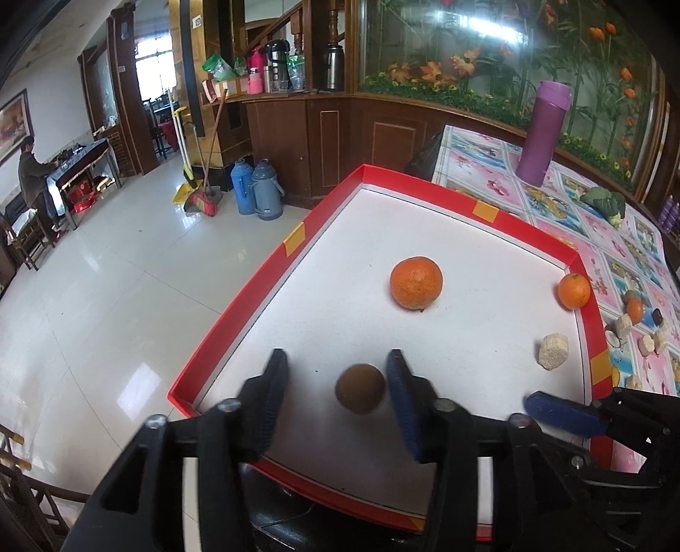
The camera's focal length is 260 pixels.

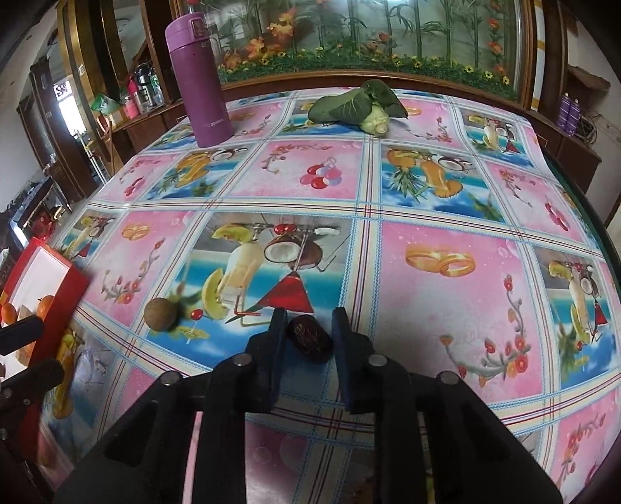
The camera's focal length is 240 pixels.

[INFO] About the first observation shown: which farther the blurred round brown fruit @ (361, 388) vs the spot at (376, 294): The spot at (376, 294)
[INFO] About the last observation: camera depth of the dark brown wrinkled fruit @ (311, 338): 11.6 centimeters
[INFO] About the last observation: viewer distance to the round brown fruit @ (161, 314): 12.9 centimeters
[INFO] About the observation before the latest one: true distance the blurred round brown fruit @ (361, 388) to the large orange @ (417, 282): 6.8 centimeters
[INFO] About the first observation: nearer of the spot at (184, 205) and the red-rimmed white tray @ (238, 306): The red-rimmed white tray @ (238, 306)
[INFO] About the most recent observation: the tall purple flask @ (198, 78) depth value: 24.3 centimeters
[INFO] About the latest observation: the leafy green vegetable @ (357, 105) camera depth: 26.6 centimeters
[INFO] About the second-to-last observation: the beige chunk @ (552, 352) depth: 12.9 centimeters
